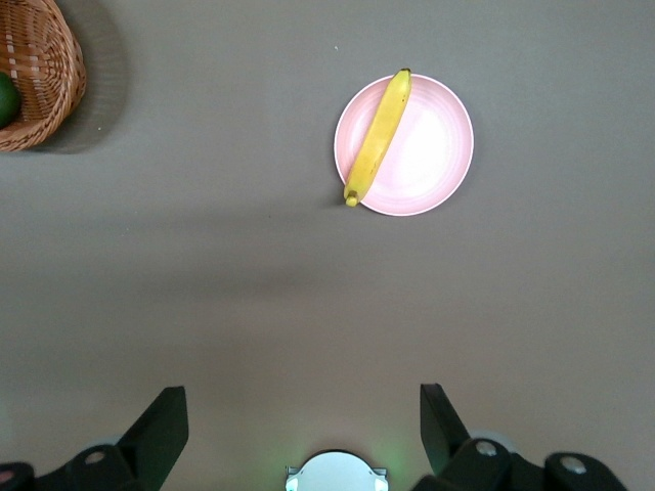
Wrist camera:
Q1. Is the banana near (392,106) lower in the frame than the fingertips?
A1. no

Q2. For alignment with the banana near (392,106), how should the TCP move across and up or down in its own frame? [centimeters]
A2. right by 9.6, then up by 20.1

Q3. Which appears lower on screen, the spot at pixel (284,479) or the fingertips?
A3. the spot at pixel (284,479)

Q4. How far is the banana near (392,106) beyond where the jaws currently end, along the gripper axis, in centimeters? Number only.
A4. 38.0

